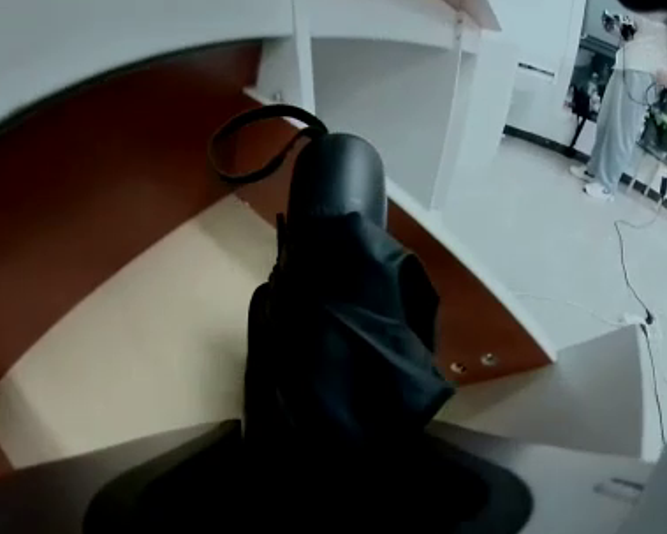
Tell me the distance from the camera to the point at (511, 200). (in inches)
52.7
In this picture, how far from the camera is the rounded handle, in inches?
4.0
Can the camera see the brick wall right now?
no
